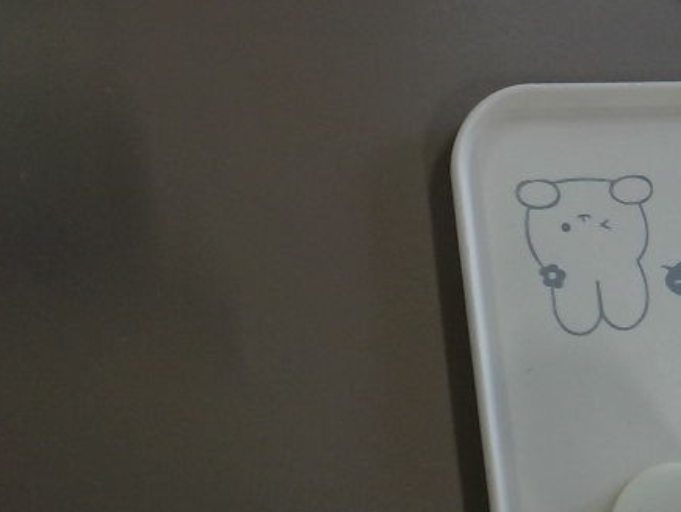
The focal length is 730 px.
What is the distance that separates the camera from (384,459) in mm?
270

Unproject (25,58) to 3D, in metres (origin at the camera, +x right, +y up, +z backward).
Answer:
(-0.115, 0.072, -0.266)

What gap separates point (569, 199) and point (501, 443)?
0.100 meters

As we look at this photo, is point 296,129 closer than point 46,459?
No

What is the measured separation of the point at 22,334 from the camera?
0.256 meters

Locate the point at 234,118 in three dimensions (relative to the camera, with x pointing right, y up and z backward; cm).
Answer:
(-4.0, 5.2, -27.6)

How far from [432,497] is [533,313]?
0.261ft

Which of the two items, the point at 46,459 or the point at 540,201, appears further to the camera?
the point at 540,201

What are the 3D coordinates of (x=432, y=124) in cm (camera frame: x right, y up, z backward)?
(3.7, 5.2, -28.8)

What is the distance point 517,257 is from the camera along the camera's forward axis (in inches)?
11.27

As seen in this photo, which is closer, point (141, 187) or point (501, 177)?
point (141, 187)

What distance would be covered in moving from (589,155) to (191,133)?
0.159m

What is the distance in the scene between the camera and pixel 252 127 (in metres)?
0.277

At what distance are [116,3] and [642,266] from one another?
0.757ft

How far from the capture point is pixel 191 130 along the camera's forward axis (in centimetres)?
27.3

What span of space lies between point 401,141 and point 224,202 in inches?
2.87

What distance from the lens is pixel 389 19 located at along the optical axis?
0.290 metres

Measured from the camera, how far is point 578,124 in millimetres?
297

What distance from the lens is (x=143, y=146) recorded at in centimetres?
26.9

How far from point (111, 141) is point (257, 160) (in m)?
0.053

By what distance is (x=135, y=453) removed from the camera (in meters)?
0.257
